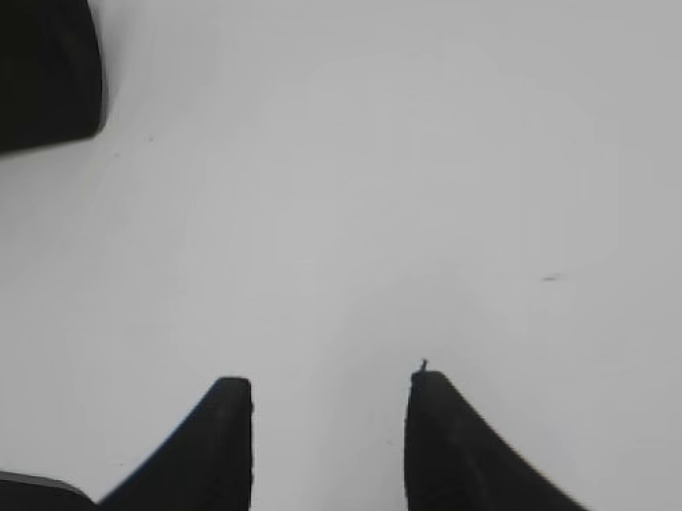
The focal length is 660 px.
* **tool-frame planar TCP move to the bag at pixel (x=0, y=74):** 7.6 inches left, 1.0 inches up.
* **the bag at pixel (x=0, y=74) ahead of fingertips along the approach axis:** 12.8 inches.
